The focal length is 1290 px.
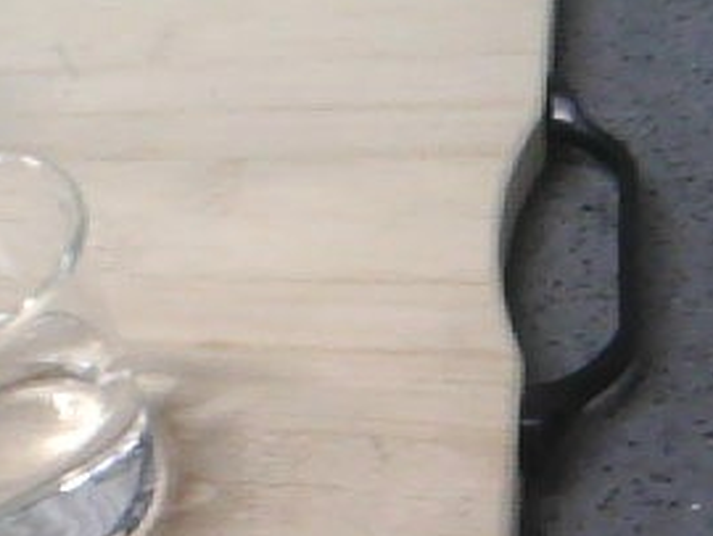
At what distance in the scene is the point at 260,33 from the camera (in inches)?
13.19

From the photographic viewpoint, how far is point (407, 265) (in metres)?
0.261

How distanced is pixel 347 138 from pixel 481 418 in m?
0.091

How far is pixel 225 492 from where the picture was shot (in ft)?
0.735

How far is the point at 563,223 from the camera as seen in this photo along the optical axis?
0.961 ft

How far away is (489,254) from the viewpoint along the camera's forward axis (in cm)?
26.0

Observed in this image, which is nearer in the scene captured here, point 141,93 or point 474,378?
point 474,378

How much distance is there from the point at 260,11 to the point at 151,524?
0.544 feet

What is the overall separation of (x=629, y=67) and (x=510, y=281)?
0.084 m

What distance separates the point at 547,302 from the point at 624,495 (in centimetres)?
5.2

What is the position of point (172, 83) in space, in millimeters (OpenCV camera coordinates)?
(-46, -47, 323)

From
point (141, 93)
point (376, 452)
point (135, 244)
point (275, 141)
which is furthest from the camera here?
point (141, 93)

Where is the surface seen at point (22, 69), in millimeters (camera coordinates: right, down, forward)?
(-89, -53, 338)

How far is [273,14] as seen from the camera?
34.1cm

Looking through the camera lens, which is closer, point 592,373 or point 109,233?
point 592,373

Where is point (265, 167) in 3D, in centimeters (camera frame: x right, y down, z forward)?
(-2.1, -2.3, 29.1)

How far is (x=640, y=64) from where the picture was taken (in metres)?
0.334

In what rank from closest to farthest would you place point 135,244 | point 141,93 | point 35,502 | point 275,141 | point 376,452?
point 35,502 < point 376,452 < point 135,244 < point 275,141 < point 141,93

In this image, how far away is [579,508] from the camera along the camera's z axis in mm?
235

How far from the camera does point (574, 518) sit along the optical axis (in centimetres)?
23.3

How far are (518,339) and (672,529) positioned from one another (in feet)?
0.177
